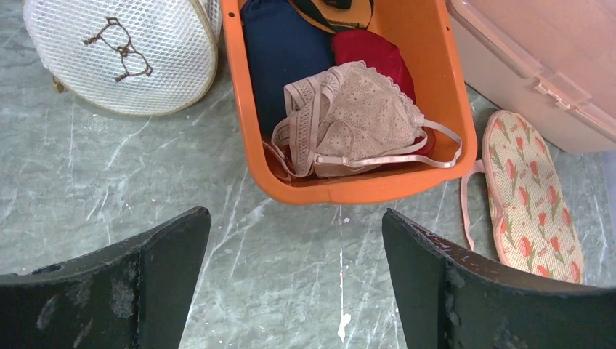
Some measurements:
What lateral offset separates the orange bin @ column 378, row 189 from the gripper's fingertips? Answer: 7.8 centimeters right
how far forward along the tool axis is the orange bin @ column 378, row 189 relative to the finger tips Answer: Around 11.2 centimeters
